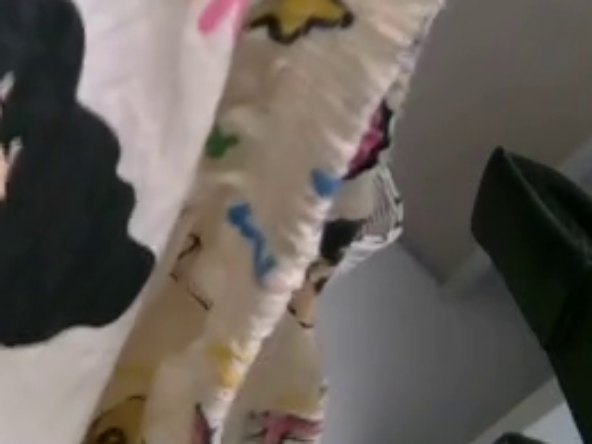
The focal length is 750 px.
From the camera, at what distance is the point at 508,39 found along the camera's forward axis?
51.94 inches

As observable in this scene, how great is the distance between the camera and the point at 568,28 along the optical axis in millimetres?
1267

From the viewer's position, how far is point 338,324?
4.274 feet

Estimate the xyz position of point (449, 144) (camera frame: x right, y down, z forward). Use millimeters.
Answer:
(268, -141, 1423)

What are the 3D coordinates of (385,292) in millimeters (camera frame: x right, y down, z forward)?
(155, 128, 1413)

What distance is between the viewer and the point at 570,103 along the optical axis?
1.292 meters

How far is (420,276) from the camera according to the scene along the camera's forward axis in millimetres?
1488

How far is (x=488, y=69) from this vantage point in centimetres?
135.1

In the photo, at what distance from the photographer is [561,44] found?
4.196 feet

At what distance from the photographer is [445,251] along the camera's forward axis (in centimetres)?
148.2

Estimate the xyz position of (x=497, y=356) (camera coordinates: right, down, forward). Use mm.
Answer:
(352, 242, 1454)

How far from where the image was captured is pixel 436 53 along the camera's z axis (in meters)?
1.387
